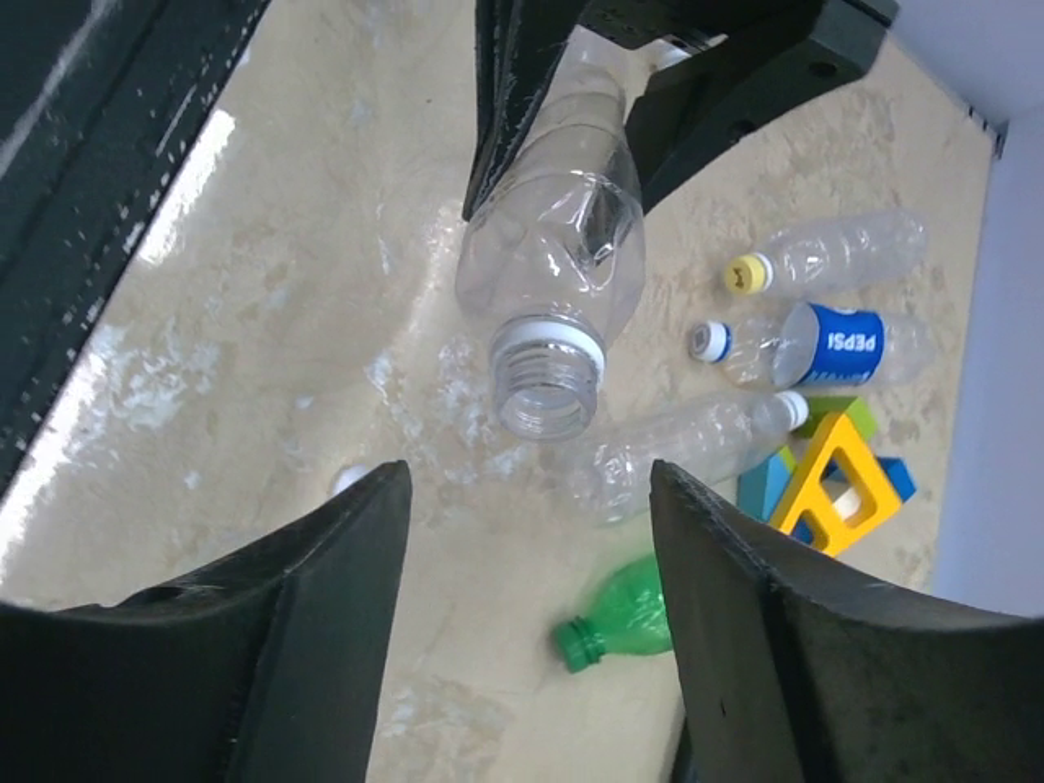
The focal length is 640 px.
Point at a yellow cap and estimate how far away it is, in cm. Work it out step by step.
Position in the image: (747, 273)
Opposite edges: (725, 274), (769, 274)
Size in the image = 769 − 725 = 44 px
Physical size ≈ 3.2 cm
Distance = focal length × physical size / size in the image = 640 × 3.2 / 44 = 46.5 cm
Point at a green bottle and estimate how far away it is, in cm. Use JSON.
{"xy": [625, 620], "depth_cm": 40.3}
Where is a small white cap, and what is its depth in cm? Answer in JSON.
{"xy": [795, 403], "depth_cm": 48.4}
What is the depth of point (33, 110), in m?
0.312
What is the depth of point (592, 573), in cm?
43.9
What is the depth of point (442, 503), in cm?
39.6
